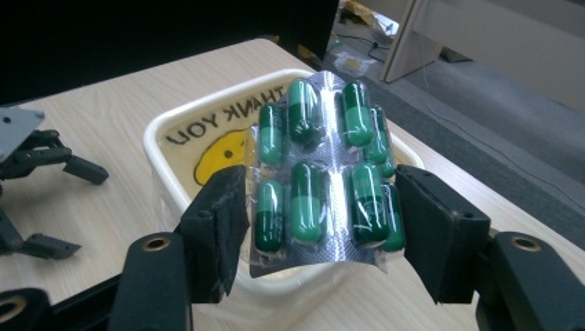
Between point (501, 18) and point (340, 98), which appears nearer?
point (340, 98)

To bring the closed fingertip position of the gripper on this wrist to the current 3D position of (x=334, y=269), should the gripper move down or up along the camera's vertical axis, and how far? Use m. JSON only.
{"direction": "down", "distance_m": 0.050}

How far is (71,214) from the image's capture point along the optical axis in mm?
318

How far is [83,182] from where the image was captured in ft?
1.132

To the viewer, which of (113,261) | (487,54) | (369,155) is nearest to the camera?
(369,155)

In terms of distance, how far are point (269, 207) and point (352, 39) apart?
2.173 metres

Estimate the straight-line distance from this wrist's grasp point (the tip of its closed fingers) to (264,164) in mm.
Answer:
28

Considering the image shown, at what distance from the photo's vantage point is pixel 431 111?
1.604 m

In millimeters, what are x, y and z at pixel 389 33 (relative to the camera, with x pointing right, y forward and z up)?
(667, 2036, 898)

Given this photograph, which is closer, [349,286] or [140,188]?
[349,286]

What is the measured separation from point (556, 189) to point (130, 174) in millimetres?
1682

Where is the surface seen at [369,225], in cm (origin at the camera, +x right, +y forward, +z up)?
(2.0, 7.7, -1.5)

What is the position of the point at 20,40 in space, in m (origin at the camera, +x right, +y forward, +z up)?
(-0.825, 0.906, 0.379)

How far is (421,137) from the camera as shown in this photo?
1455 millimetres

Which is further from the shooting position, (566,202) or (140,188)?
(566,202)

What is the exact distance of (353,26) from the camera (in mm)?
2161

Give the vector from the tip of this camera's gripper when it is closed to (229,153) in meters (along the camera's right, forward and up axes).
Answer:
(-0.067, 0.168, 0.017)

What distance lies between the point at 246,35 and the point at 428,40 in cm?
105.6

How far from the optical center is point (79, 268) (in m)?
0.283

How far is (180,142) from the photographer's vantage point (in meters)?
0.236

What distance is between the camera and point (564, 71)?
3.819ft

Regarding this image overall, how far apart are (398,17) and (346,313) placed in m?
1.671

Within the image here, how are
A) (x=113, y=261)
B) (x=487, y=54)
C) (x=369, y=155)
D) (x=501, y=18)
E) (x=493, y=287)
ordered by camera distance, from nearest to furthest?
1. (x=493, y=287)
2. (x=369, y=155)
3. (x=113, y=261)
4. (x=501, y=18)
5. (x=487, y=54)

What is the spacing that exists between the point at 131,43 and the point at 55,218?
1.014 meters

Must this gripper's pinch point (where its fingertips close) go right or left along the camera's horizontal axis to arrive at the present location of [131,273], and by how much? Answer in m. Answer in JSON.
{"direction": "left", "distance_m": 0.038}

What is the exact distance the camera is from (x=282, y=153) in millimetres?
92

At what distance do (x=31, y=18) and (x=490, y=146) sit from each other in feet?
6.162
